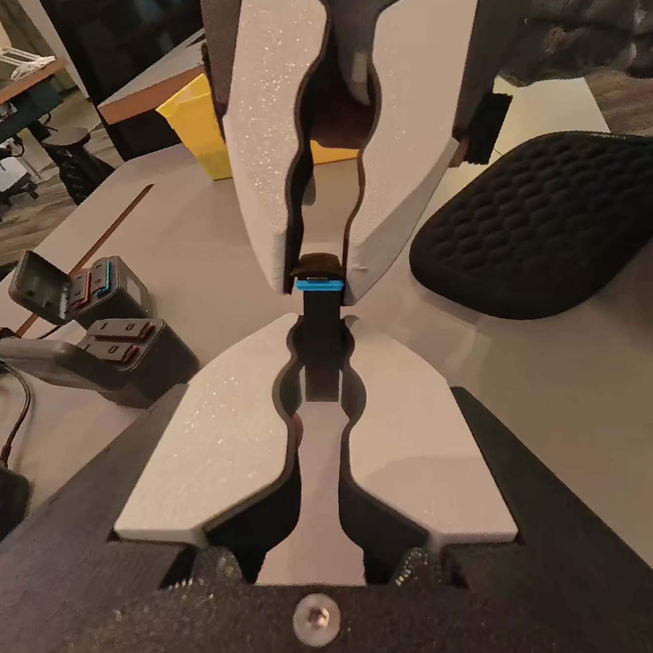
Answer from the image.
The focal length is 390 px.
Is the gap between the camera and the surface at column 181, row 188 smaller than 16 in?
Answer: No.
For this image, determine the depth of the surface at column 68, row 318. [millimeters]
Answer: Its depth is about 324 mm.
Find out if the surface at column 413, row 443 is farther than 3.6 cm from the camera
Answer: Yes.
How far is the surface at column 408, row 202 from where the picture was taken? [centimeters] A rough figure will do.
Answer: 11 cm, roughly.
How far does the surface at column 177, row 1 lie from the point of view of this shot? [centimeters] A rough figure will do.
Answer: Its depth is about 106 cm.
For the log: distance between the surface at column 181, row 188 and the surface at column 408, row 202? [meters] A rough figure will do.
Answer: They're about 0.56 m apart.
